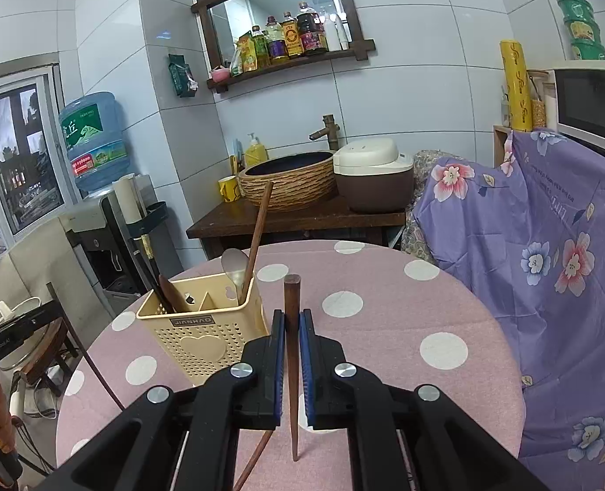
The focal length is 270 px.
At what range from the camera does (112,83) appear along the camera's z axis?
0.782 meters

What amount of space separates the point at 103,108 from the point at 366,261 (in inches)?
41.66

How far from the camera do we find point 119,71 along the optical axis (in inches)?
29.51

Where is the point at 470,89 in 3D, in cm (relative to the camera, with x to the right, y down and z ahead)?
(72.3, -66.2, 84.3)

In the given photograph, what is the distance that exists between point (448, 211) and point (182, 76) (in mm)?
1070

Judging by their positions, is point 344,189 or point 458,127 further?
point 458,127

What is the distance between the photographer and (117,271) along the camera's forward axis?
38.45 inches

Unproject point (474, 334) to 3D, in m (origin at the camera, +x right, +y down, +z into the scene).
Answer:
(0.253, 0.129, 0.323)

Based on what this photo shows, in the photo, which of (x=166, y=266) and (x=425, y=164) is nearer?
(x=425, y=164)

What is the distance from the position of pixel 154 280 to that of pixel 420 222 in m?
0.662

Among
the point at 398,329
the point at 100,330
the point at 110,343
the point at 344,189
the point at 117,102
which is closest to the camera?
the point at 398,329

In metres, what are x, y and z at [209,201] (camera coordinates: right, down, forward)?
(-0.407, -0.195, 1.136)

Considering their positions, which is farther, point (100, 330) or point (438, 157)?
point (100, 330)

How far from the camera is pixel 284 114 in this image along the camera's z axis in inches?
44.12

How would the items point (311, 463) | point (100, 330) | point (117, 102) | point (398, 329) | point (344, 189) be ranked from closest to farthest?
point (311, 463) < point (398, 329) < point (344, 189) < point (117, 102) < point (100, 330)

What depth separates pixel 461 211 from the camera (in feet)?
2.098

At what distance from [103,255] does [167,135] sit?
580mm

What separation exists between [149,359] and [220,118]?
3.799ft

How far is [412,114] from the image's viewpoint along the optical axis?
983mm

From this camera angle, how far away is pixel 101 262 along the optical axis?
3.093 ft

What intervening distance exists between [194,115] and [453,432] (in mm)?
1257

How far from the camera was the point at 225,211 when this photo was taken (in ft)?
3.521

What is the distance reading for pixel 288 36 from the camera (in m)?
0.857
